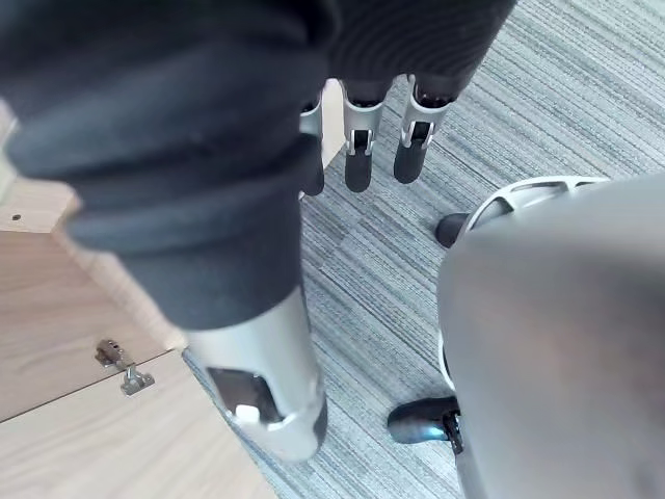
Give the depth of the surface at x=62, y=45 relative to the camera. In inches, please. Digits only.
1.5
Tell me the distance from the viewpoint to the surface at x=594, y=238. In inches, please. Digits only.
5.4
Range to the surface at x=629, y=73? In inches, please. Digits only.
20.0
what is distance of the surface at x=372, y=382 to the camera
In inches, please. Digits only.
23.5
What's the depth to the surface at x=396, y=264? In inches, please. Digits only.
23.1
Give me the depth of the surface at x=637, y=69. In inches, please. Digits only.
19.8
